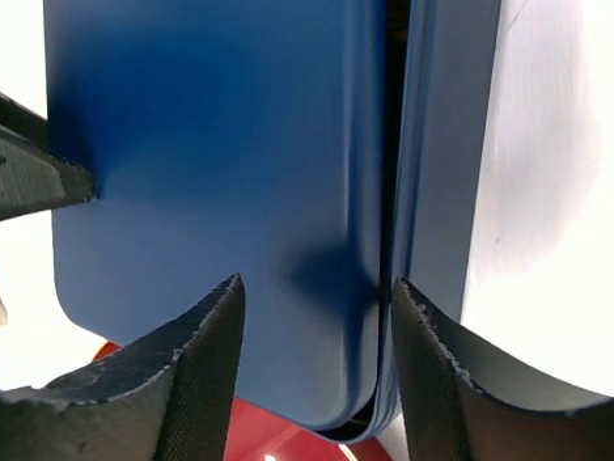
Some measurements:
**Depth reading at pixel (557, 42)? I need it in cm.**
16.3 centimetres

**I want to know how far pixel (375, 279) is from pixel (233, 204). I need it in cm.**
5.5 centimetres

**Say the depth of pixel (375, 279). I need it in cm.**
15.0 centimetres

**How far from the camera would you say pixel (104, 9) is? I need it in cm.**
20.5 centimetres

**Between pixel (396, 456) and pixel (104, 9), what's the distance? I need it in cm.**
22.7 centimetres

